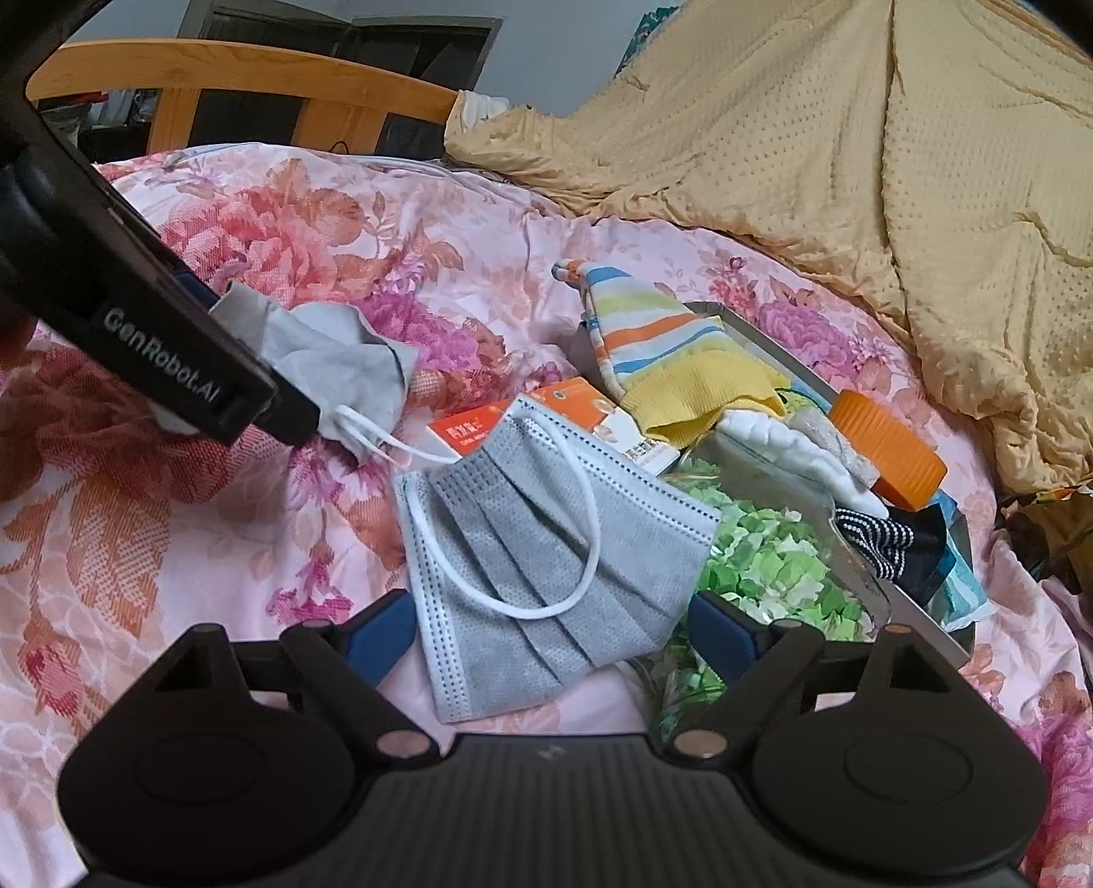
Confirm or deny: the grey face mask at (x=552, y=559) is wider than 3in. Yes.
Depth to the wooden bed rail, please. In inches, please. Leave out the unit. 17.9
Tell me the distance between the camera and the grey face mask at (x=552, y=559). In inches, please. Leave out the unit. 5.9
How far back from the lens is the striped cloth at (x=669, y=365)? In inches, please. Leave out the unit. 11.1
